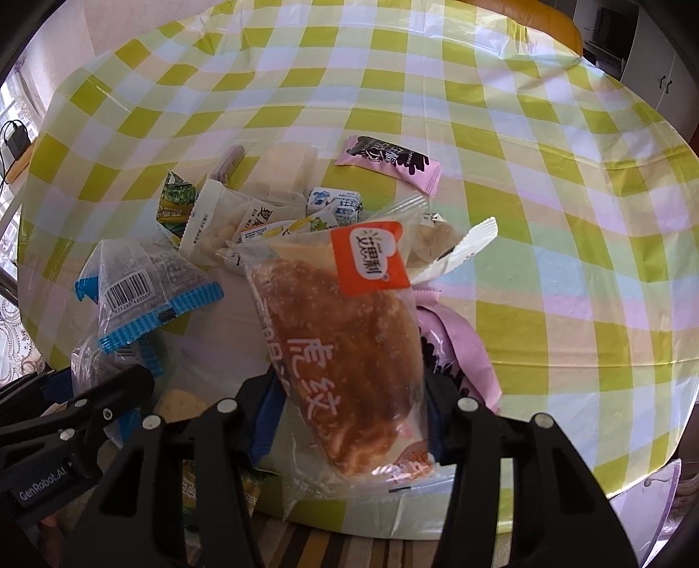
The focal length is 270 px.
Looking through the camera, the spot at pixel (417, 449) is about 0.08 m away.
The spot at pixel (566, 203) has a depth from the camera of 0.20 m.
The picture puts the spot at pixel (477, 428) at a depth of 0.06 m.
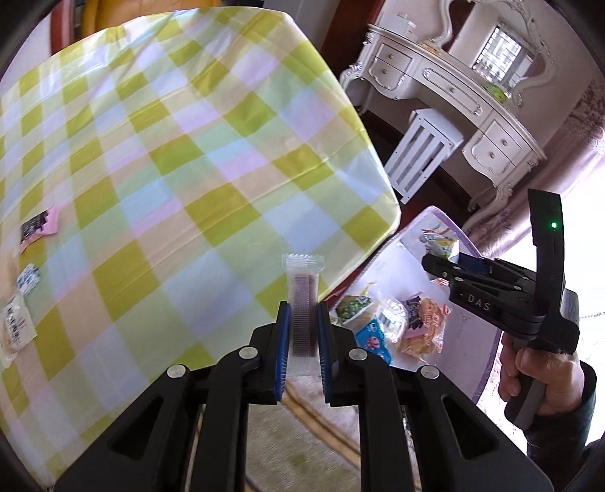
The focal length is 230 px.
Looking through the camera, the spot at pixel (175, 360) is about 0.14 m away.
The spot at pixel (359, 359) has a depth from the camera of 0.07 m.
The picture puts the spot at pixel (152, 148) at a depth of 0.23 m.
